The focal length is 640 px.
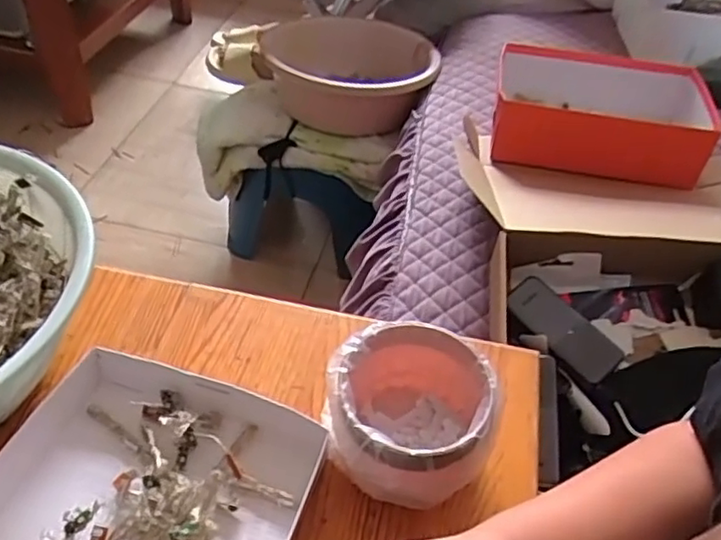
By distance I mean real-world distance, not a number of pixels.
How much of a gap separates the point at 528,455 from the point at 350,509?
16.0cm

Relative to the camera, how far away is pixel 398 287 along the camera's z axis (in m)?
0.796

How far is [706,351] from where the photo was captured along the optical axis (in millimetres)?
704

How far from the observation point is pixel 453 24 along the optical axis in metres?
1.493

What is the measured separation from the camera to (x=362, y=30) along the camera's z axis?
1.304m

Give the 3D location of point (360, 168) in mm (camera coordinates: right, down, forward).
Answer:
(-1, -191, 1201)

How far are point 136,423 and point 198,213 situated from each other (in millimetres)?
1026

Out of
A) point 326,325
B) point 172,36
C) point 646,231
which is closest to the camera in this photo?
point 326,325

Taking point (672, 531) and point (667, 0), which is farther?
point (667, 0)

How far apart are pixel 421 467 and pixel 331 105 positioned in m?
0.820

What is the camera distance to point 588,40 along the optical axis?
141.8 centimetres

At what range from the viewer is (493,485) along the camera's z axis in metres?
0.514

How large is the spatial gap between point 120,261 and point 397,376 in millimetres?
1016

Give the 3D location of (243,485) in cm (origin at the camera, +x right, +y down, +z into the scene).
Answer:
(-8.8, 16.3, 48.6)

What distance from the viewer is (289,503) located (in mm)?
482

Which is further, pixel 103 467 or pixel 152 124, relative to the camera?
pixel 152 124

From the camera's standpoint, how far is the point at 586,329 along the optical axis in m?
0.678

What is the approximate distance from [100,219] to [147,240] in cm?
11.9

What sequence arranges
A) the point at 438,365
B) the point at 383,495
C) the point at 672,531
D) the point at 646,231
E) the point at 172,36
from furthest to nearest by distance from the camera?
the point at 172,36 > the point at 646,231 > the point at 438,365 > the point at 383,495 > the point at 672,531

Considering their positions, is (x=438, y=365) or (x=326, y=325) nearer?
(x=438, y=365)

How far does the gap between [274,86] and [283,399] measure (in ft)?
3.057

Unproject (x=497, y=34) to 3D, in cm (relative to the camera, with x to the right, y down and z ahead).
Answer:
(29.2, -50.2, 135.9)

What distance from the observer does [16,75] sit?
1574 millimetres
